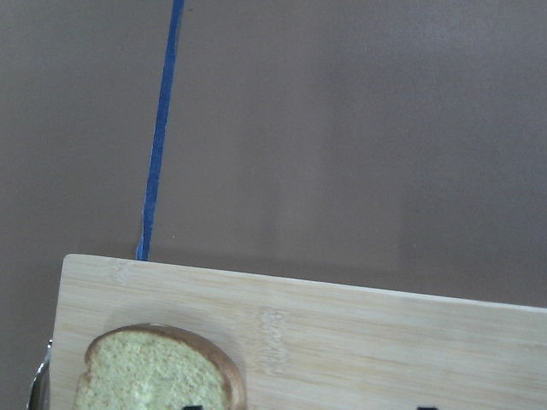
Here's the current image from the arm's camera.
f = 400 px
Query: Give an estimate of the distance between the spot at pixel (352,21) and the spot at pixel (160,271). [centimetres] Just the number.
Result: 20.9
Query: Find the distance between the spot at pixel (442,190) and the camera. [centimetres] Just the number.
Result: 23.2
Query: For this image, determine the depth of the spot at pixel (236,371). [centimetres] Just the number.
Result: 24.0
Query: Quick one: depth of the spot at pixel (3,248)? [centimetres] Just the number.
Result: 32.9
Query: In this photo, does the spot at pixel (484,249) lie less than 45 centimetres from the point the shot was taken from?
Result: yes
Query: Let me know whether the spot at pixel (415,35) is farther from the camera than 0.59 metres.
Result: no
